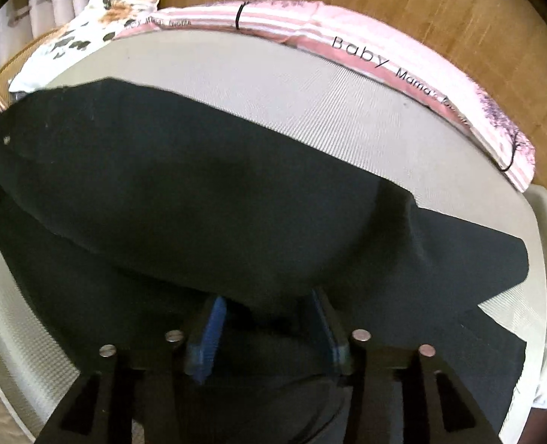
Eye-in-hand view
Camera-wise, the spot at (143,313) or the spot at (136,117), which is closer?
spot at (143,313)
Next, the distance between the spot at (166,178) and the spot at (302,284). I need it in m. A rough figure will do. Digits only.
0.12
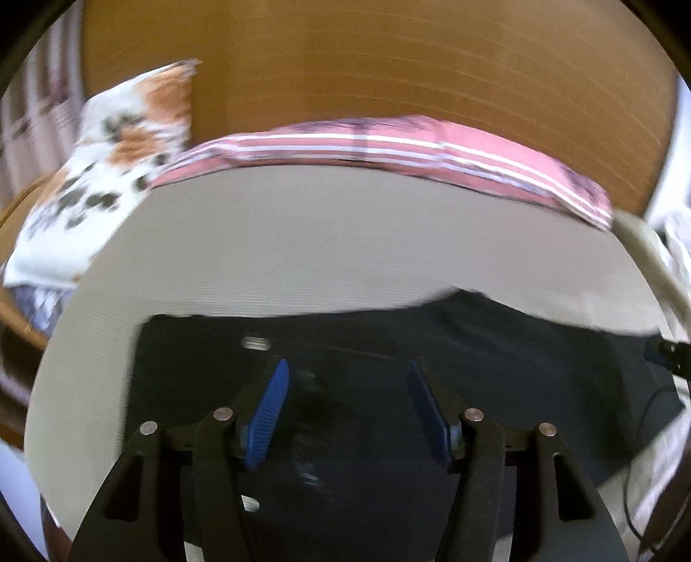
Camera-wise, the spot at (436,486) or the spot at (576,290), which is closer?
spot at (436,486)
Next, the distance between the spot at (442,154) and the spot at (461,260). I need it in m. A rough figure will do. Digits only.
0.21
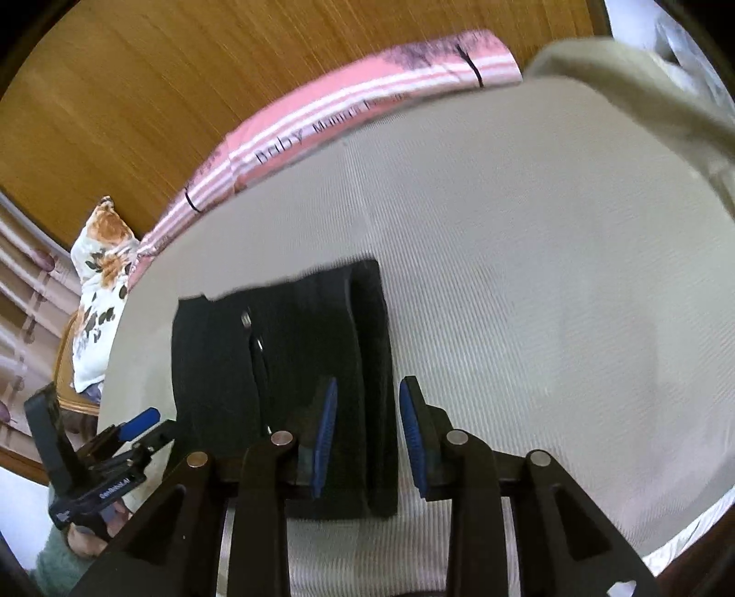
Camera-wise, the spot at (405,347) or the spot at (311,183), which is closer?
spot at (405,347)
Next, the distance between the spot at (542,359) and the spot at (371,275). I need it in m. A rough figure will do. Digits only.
0.16
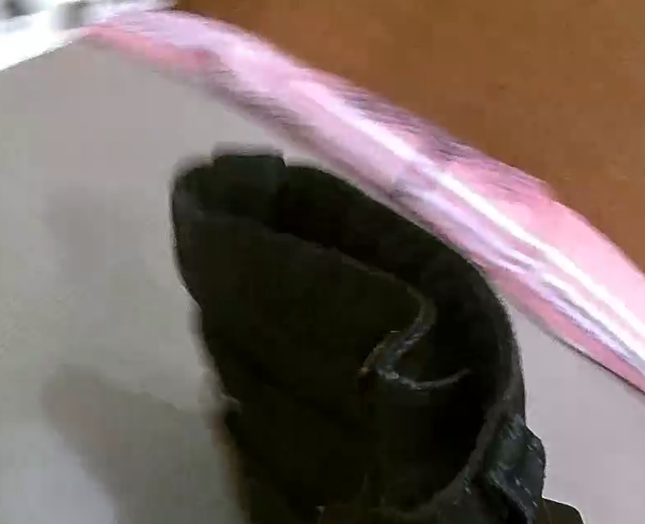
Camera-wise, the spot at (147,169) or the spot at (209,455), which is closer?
spot at (209,455)
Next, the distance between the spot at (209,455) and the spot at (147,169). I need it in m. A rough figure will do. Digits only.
0.23
